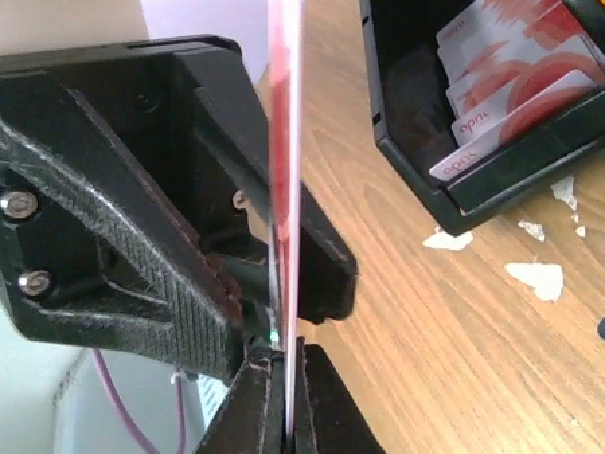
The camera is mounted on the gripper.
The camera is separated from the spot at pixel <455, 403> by 11.3in.
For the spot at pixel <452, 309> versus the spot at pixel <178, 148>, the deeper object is the spot at pixel <452, 309>.
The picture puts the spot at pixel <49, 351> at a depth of 35.3in.
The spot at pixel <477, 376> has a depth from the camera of 11.1in.
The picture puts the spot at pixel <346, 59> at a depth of 20.2in.
